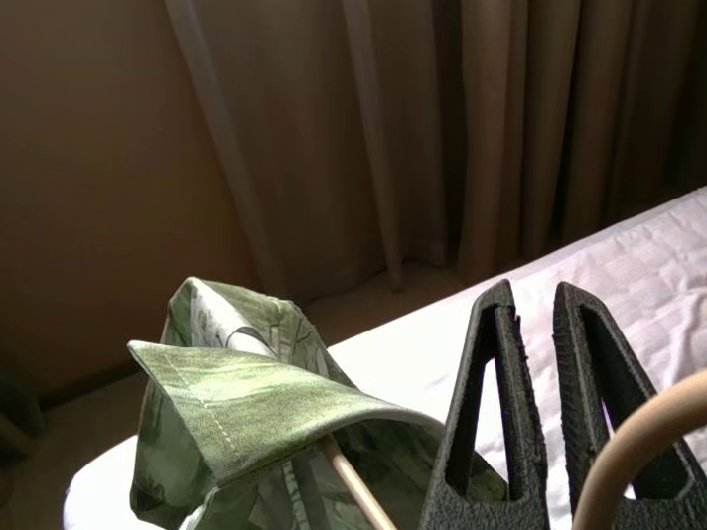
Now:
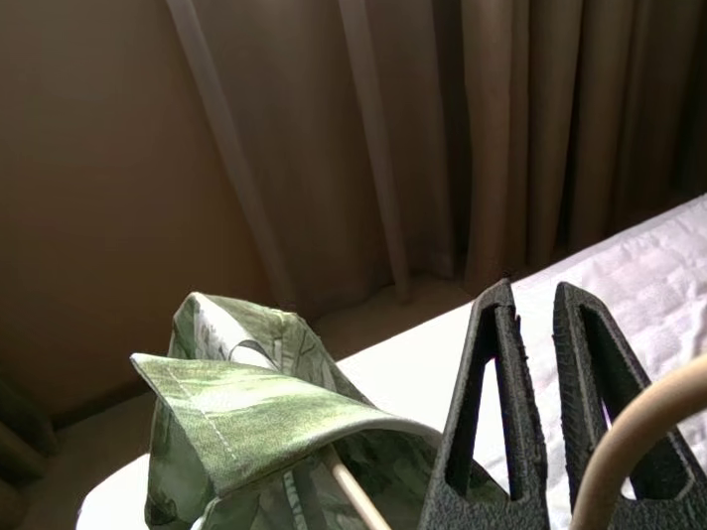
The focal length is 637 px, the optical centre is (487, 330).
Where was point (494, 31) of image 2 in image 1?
[492, 19]
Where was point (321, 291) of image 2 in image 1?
[312, 277]
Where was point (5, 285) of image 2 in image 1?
out of view
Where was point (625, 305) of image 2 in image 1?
[616, 298]
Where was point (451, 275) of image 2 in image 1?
[443, 263]
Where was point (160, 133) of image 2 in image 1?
[153, 113]
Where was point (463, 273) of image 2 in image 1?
[455, 261]
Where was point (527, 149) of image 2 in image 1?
[523, 139]
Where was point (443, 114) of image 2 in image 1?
[439, 102]
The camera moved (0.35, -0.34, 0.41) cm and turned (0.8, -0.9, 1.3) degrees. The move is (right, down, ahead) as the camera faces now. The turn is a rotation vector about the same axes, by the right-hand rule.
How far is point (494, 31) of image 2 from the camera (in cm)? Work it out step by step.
In image 1: (492, 19)
Lens distortion: small
With the camera's turn undone = (492, 19) rotated by (-0.8, 0.9, -1.3) degrees = (495, 30)
Parallax in x = 495 − 494 = 1 px, too small to triangulate
Estimated depth ≈ 151.5 cm
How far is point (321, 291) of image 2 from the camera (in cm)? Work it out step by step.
In image 1: (312, 277)
Lens distortion: small
With the camera's turn undone = (312, 277) rotated by (-0.8, 0.9, -1.3) degrees = (322, 290)
Parallax in x = 322 − 321 = 1 px, too small to triangulate
Estimated depth ≈ 208.5 cm
